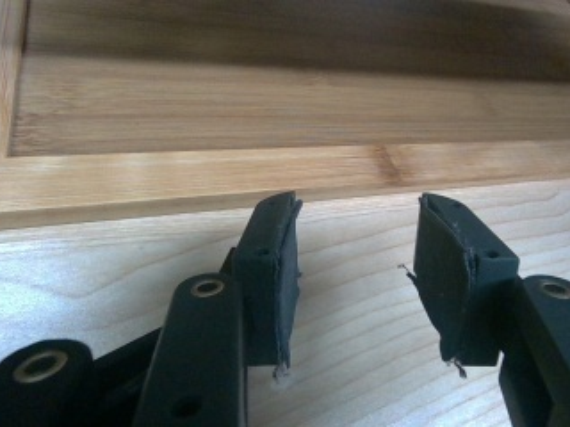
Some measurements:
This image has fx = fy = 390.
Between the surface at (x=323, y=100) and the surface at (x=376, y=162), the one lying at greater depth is the surface at (x=323, y=100).
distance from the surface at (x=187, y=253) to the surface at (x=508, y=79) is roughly 23.1 cm
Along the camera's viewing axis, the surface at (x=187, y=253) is 13.1 cm out.
